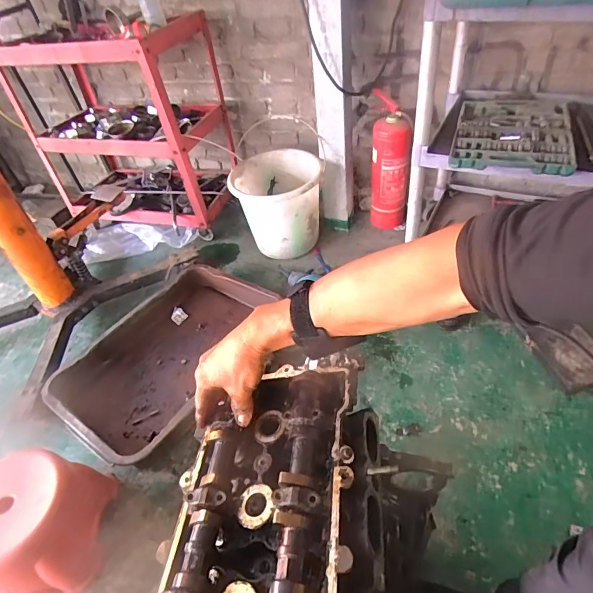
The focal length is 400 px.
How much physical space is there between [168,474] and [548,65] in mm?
1607

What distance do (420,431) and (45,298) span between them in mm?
1169

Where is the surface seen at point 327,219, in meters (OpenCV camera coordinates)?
(0.119, -0.295, 1.504)

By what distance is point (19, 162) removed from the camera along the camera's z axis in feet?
4.61

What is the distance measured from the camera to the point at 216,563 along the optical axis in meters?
0.39

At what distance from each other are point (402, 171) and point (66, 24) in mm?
1280

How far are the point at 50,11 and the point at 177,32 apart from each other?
61.0 centimetres

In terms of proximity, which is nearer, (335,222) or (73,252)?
(73,252)

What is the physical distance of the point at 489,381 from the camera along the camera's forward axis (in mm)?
1055

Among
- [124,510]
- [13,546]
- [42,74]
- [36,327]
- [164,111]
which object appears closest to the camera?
[13,546]

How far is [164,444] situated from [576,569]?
0.92 meters

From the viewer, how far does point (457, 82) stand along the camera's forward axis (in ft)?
4.15

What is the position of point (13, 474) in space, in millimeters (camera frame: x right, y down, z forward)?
(-573, 360, 800)

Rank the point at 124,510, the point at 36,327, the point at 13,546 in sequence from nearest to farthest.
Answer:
the point at 13,546 → the point at 124,510 → the point at 36,327

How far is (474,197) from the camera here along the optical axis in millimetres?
1450

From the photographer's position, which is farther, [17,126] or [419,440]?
[17,126]

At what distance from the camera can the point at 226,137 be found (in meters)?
1.56

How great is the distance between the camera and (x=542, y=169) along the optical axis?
3.051 feet

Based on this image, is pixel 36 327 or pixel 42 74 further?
pixel 42 74

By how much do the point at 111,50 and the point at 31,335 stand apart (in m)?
0.92

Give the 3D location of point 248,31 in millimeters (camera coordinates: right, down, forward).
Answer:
(-154, -857, 1277)

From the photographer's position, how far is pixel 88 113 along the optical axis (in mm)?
1498

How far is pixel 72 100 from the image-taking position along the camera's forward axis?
1.64 meters
